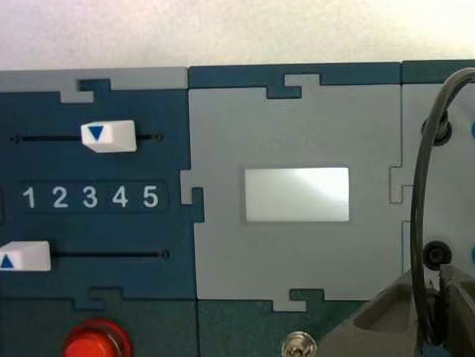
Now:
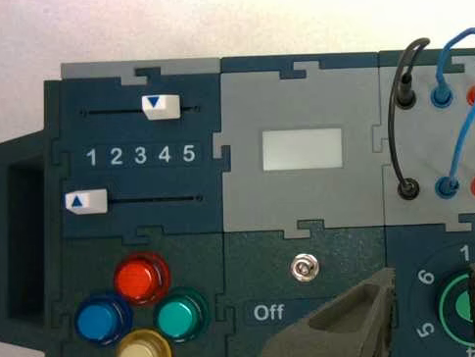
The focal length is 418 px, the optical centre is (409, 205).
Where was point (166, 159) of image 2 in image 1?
[123, 203]
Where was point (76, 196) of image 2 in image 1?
[6, 255]
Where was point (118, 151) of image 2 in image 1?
[62, 191]
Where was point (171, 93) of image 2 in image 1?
[123, 118]
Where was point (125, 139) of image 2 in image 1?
[70, 176]
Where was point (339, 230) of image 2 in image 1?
[343, 304]
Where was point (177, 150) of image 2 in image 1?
[136, 192]
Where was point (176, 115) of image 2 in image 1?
[130, 147]
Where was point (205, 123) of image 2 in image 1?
[169, 156]
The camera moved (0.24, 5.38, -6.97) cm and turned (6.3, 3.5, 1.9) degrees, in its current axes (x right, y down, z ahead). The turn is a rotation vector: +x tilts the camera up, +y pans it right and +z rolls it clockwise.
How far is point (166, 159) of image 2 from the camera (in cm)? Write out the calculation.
Same point in image 1: (123, 203)
Lens distortion: small
With the camera's turn undone = (123, 203) rotated by (-6.3, -3.5, -1.9) degrees = (82, 261)
Disparity in y = 261 - 159 = 102 px
Pixels from centre = 261 - 205 = 56 px
Depth = (focal length × move down - pixels from centre × move ahead) / disparity = (418 × 5.38 - 56 × (-6.97)) / 102 = (2248.84 - (-390.32)) / 102 = 2639.16 / 102 = 25.9 cm
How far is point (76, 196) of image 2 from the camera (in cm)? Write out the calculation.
Same point in image 1: (6, 255)
Lens distortion: small
With the camera's turn undone = (6, 255) rotated by (-6.3, -3.5, -1.9) degrees = (-54, 322)
Disparity in x = -54 - 76 = -130 px
Pixels from centre = -54 - 409 = -463 px
Depth = (focal length × move right - pixels from centre × move ahead) / disparity = (418 × 0.24 - (-463) × (-6.97)) / (-130) = (100.32 - 3227.11) / (-130) = -3126.79 / (-130) = 24.1 cm
